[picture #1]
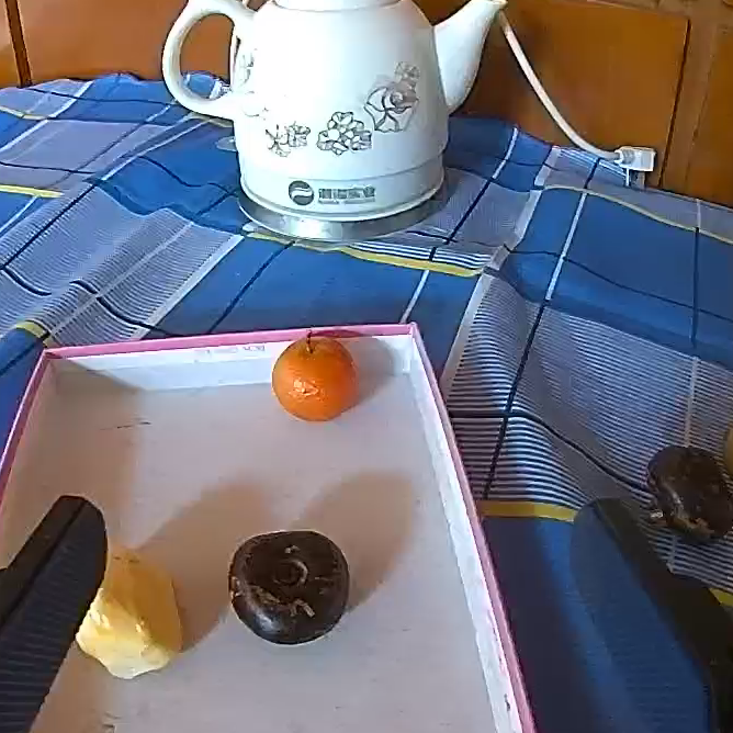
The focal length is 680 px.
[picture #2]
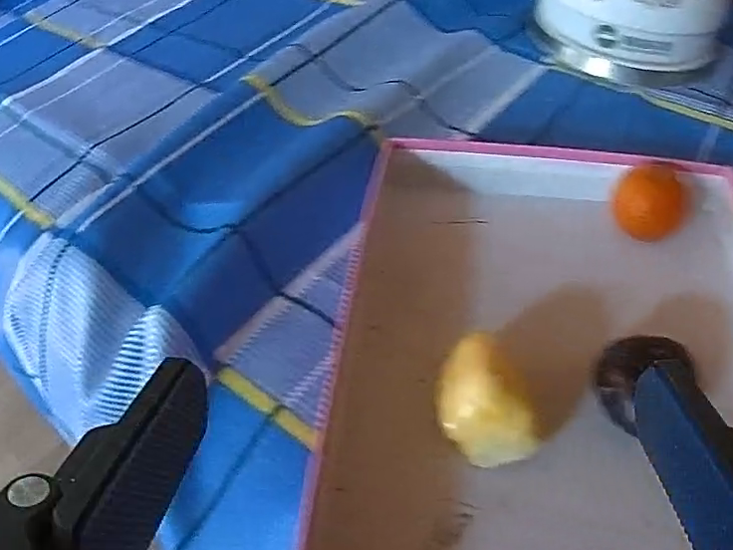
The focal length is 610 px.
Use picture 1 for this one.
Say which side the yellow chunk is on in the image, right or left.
left
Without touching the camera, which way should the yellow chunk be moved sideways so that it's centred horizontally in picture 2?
left
